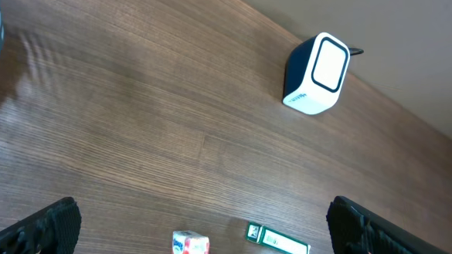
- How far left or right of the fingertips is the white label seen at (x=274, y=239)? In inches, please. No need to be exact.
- For the white label seen at (x=274, y=239): 4 in to the right.
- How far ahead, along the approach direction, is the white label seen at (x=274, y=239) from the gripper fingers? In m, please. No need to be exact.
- Around 0.18 m to go.
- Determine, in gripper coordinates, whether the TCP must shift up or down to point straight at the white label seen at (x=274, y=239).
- To aim directly at the white label seen at (x=274, y=239), the end effector must shift, in its own frame, down.
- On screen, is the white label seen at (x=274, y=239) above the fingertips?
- No.
